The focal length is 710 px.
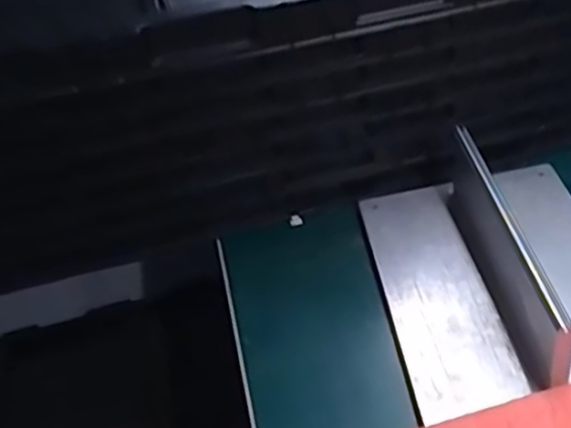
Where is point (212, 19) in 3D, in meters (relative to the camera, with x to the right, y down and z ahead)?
(-0.038, -0.108, 0.413)

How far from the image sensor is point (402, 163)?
0.493 m

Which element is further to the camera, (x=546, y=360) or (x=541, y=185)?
(x=541, y=185)

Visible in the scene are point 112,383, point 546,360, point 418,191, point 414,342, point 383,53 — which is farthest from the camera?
point 112,383

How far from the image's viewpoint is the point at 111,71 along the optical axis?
0.412m

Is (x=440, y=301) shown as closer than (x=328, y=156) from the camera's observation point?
Yes

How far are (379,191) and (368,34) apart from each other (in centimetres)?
11.9

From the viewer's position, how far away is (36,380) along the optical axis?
100.4cm

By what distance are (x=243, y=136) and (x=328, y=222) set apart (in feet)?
0.280

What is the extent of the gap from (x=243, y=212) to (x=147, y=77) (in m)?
0.113

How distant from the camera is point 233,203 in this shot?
0.486 meters

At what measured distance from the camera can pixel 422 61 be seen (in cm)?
44.9

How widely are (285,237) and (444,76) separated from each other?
0.153 metres

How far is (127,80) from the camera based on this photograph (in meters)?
0.421

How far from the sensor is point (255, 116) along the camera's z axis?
0.449 m

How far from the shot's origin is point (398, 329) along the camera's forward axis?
1.347 feet

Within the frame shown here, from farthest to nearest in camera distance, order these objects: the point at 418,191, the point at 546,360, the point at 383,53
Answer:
the point at 418,191, the point at 383,53, the point at 546,360

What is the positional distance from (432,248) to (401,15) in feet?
0.471

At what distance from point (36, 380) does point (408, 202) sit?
2.294 feet

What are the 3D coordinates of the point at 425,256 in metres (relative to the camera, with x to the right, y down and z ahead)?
(0.089, 0.027, 0.439)

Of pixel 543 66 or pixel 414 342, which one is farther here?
pixel 543 66

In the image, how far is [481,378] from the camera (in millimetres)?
361

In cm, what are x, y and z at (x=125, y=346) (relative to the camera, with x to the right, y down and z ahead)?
(-20.5, 17.6, 98.7)
